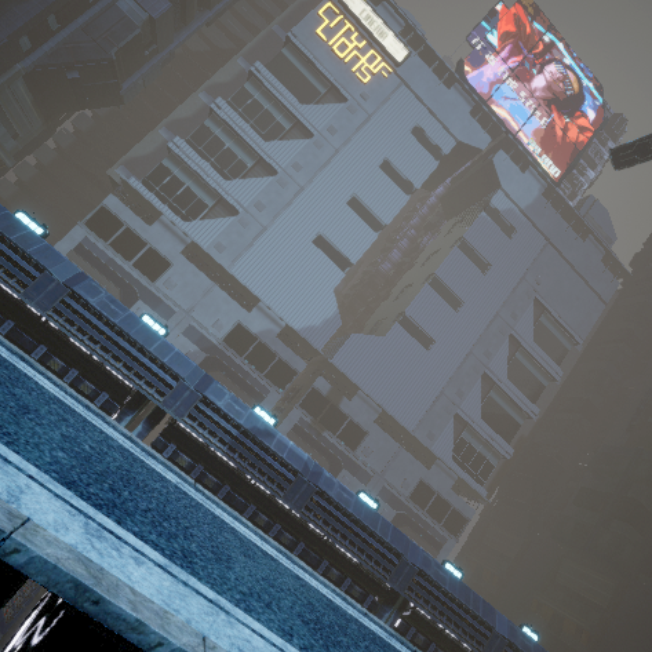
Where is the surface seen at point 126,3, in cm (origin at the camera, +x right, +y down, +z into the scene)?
(-1672, -2679, 3961)

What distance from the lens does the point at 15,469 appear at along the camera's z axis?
2927 millimetres

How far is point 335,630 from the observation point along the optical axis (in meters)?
4.92

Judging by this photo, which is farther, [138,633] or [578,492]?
[578,492]

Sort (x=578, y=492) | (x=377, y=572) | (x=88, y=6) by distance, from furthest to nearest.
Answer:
(x=578, y=492), (x=88, y=6), (x=377, y=572)

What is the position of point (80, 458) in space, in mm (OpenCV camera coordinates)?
(-2313, 1259, 4093)

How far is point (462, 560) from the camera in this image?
180 ft

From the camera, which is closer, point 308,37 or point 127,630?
point 127,630

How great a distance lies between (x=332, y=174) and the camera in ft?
159

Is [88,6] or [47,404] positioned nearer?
[47,404]

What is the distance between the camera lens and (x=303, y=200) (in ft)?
155

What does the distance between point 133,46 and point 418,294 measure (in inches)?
1377

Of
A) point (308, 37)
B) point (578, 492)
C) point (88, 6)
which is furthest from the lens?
point (308, 37)

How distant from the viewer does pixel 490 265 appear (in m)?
53.1

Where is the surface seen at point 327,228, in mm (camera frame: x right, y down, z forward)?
(168, -10105, 47516)

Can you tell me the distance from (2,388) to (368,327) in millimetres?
53385

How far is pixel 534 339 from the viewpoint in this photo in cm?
5419

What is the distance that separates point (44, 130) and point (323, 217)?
27275 millimetres

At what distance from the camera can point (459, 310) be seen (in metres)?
50.9

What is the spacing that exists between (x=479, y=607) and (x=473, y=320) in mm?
36044

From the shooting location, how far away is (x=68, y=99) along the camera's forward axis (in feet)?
135

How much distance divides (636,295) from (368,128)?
43738 mm

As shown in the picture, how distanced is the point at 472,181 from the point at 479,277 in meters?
14.9
